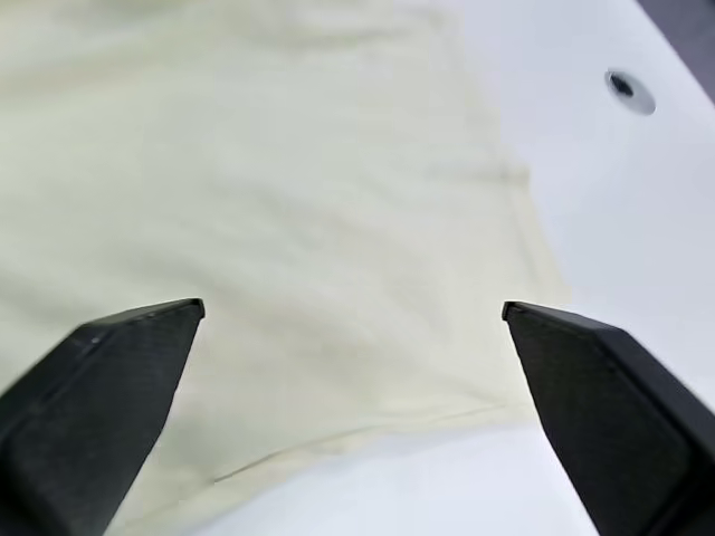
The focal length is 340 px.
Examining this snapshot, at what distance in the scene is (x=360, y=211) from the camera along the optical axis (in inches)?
7.34

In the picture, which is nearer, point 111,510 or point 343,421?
point 111,510

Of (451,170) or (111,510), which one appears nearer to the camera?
(111,510)

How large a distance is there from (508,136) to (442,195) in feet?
0.284

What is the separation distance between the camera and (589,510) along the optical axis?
0.217 feet

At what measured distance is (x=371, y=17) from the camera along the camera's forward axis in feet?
0.847

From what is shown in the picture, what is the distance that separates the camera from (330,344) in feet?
0.504

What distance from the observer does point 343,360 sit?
153mm

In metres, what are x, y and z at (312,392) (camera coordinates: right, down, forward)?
(-0.019, 0.045, 0.145)

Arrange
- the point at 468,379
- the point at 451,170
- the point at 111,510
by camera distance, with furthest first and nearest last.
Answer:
the point at 451,170 → the point at 468,379 → the point at 111,510

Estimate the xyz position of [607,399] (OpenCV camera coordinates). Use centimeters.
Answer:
(4.5, 2.0, 6.1)

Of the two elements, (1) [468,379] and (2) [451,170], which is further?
(2) [451,170]

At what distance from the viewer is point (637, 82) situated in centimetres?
32.2

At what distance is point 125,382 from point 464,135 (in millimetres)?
239

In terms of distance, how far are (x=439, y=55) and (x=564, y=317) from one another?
26.4 centimetres

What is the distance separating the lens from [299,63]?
0.218 metres

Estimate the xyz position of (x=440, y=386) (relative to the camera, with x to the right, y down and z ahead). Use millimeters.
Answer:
(40, 47, 159)

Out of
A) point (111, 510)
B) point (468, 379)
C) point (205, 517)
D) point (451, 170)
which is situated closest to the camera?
point (111, 510)

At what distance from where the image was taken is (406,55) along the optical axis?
25.2 cm

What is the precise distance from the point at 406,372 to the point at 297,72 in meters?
0.195

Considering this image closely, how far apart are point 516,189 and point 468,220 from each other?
0.168ft

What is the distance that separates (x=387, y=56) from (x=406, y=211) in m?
0.133

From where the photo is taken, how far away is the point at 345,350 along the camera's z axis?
0.507 ft
